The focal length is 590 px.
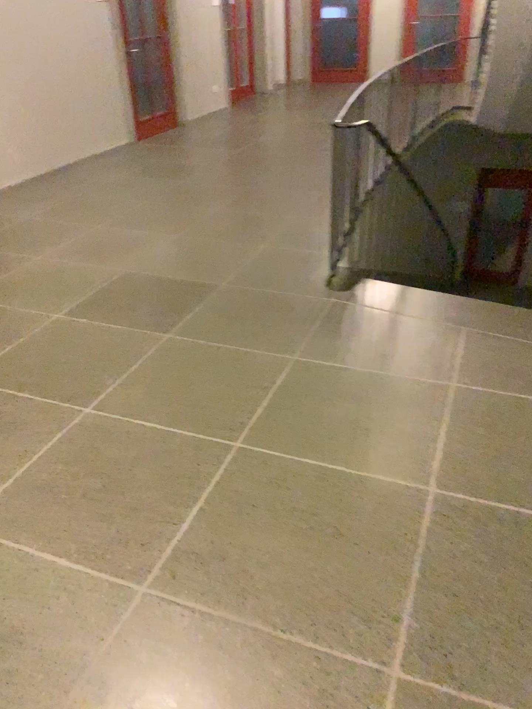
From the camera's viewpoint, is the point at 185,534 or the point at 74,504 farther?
the point at 74,504

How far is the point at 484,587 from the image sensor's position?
5.43ft

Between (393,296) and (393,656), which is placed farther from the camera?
(393,296)

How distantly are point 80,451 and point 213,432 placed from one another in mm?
506

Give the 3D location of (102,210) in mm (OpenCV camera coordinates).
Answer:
(-1327, -1115, 4820)

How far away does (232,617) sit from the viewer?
5.25ft

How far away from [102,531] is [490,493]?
4.19 feet

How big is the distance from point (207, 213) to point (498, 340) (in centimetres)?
265

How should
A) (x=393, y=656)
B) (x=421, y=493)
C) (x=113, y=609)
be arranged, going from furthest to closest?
1. (x=421, y=493)
2. (x=113, y=609)
3. (x=393, y=656)

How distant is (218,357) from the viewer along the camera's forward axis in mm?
2799

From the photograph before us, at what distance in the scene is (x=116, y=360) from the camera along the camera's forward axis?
2.81 meters

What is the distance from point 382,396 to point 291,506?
739 millimetres

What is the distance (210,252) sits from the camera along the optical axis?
3988mm

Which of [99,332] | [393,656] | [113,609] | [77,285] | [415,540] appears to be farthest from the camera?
[77,285]

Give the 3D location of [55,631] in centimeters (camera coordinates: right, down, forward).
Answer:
(-56, 76, 158)

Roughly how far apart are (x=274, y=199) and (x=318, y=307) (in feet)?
6.61

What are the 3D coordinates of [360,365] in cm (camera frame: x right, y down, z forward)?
(43, 9, 269)

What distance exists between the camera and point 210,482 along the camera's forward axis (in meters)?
2.06

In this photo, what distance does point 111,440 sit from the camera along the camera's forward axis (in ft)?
7.48

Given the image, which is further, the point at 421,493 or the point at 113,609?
the point at 421,493

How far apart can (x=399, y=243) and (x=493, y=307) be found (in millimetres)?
1082

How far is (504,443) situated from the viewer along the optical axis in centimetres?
219

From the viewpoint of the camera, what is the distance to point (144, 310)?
3.26 meters
